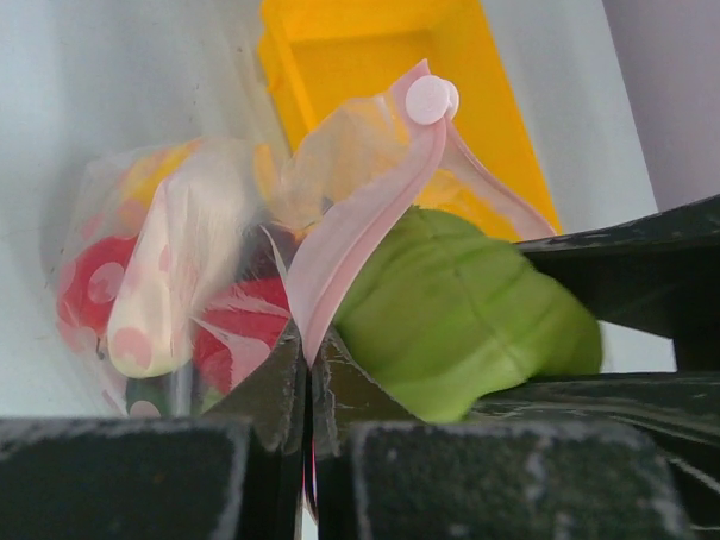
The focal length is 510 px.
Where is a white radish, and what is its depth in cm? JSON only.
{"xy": [167, 276], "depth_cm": 25.0}
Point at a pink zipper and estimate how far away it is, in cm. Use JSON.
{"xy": [369, 217], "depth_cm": 13.7}
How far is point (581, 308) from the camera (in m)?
0.145
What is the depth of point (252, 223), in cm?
26.1
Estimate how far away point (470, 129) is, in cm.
55.6
